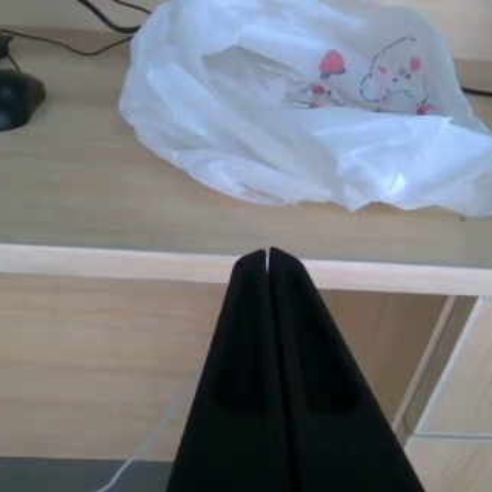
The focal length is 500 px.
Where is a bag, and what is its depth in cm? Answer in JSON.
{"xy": [274, 140], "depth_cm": 27.3}
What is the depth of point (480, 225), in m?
0.303
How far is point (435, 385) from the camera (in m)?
0.315
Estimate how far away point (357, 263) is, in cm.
26.0
